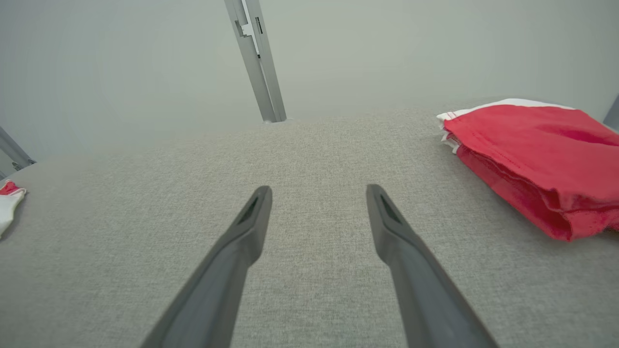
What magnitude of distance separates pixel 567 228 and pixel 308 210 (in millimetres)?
180

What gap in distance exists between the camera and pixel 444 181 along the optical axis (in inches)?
8.81

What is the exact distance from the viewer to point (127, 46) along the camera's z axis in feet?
2.02

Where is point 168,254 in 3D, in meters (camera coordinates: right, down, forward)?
(-0.122, 0.071, 0.205)

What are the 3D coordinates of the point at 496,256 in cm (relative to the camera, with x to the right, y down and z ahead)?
(12.9, 5.7, 16.2)

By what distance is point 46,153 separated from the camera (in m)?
0.86

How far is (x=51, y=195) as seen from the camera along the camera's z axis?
0.32 m

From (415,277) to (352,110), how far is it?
64.9cm

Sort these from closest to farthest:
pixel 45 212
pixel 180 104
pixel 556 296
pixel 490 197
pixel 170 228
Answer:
1. pixel 556 296
2. pixel 490 197
3. pixel 170 228
4. pixel 45 212
5. pixel 180 104

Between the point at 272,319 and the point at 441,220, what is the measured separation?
0.481 feet

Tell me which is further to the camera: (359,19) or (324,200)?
(359,19)

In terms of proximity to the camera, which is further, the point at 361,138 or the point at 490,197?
the point at 361,138

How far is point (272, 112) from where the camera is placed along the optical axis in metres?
0.71

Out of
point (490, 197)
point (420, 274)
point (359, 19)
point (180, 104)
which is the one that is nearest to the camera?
point (420, 274)

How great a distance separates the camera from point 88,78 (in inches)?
26.58

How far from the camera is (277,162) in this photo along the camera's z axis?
0.943 feet

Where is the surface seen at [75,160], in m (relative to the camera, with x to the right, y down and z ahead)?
(-0.423, -0.023, 0.417)

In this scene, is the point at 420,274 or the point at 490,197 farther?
the point at 490,197

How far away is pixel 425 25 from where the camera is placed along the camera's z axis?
21.18 inches

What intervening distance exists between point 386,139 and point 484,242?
0.520 feet

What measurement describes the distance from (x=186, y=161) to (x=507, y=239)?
1.168 feet

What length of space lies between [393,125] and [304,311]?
259 mm

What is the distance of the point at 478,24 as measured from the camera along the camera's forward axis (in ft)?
1.73
